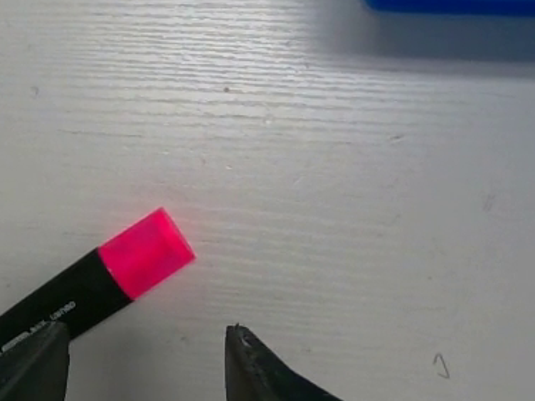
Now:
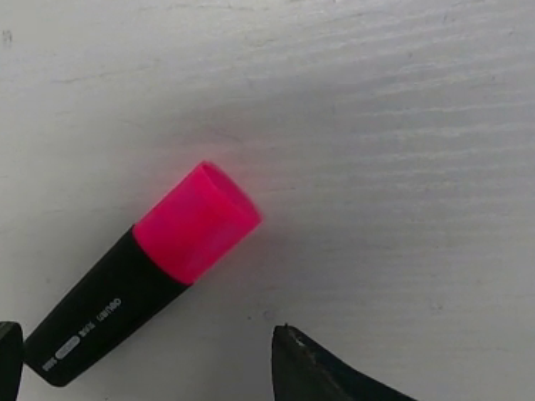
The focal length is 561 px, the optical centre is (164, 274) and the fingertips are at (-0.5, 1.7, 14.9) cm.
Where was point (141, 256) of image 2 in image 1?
[102, 269]
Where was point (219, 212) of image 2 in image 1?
[169, 244]
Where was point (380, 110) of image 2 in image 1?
[284, 198]
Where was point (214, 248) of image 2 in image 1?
[158, 273]
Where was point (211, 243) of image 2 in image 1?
[157, 269]
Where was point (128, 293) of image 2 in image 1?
[83, 299]
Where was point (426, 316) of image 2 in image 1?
[298, 355]
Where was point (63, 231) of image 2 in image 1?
[34, 245]
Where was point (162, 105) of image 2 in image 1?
[138, 164]
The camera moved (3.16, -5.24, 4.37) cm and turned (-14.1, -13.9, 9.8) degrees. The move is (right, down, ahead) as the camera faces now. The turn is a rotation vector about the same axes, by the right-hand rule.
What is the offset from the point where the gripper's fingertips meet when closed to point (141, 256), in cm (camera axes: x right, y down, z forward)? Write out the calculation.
Same point in image 1: (102, 269)
Lens distortion: small
Without the rotation = (102, 269) rotated by (14.1, 13.9, -9.8) degrees = (227, 127)
Shift in y = 127 - 256 = -129 px
Pixels from centre = 127 - 274 = -147 px
Depth = (focal length * move down - pixels from centre * move ahead) / shift = (561 * (-5.24) - (-147) * 4.37) / (-129) = (-2939.64 - (-642.39)) / (-129) = -2297.25 / (-129) = 17.8 cm
Right of the camera = (x - centre x) * depth / focal length = (141 - 164) * 17.8 / 561 = -0.7 cm
Down from the camera = (y - centre y) * depth / focal length = (256 - 274) * 17.8 / 561 = -0.6 cm
Offset = (right, down, depth) - fingertips = (-0.7, -0.6, 17.8) - (-0.5, 1.7, 14.9) = (-0.2, -2.3, 2.9) cm
Between the fingers? no
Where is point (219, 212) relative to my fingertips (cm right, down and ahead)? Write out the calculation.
Same point in image 1: (169, 244)
Lens distortion: small
Without the rotation = (169, 244) rotated by (14.1, 13.9, -9.8) degrees = (293, 85)
Shift in y = 85 - 212 = -127 px
Pixels from centre = 85 - 274 = -189 px
Depth = (focal length * move down - pixels from centre * move ahead) / shift = (561 * (-5.24) - (-189) * 4.37) / (-127) = (-2939.64 - (-825.93)) / (-127) = -2113.71 / (-127) = 16.6 cm
Right of the camera = (x - centre x) * depth / focal length = (219 - 164) * 16.6 / 561 = 1.6 cm
Down from the camera = (y - centre y) * depth / focal length = (212 - 274) * 16.6 / 561 = -1.8 cm
Offset = (right, down, depth) - fingertips = (1.6, -1.8, 16.6) - (-0.5, 1.7, 14.9) = (2.1, -3.5, 1.7) cm
Between the fingers? no
